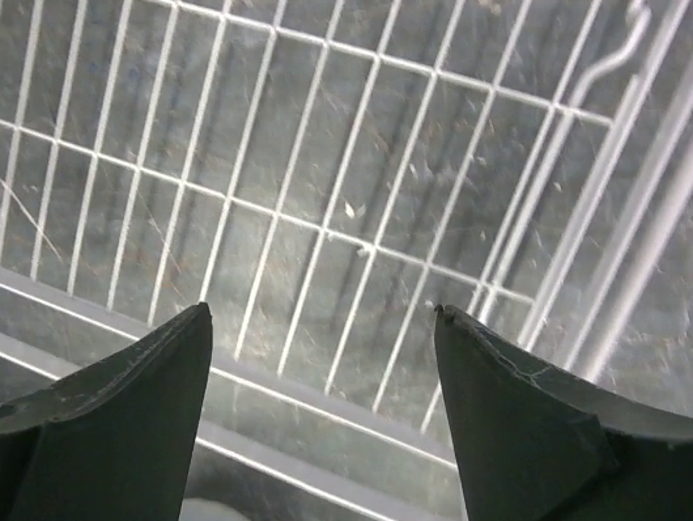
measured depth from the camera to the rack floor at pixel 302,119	290 mm
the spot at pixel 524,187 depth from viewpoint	275 mm
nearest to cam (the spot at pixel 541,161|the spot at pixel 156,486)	The spot at pixel 156,486
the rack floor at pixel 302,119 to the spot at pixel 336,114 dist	20 mm
